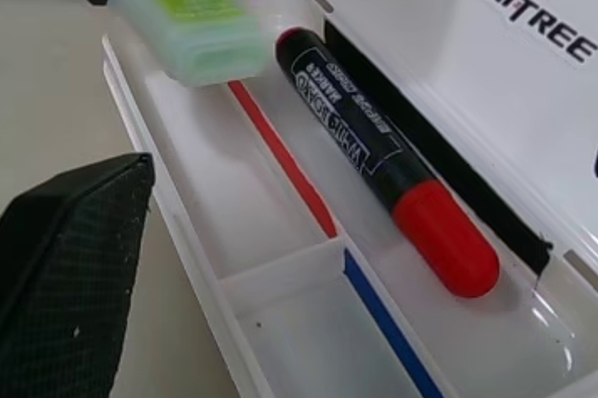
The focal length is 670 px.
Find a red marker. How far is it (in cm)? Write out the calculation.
Position in the image: (386, 179)
Edges: (364, 180), (408, 144)
Size in the image = √((408 - 364)² + (180 - 144)²) = 57 px
True size ≈ 1.3 cm
Distance = focal length · true size / size in the image = 670 · 1.3 / 57 = 15.3 cm
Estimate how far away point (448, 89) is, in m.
0.171
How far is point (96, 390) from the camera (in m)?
0.075
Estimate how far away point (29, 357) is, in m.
0.061
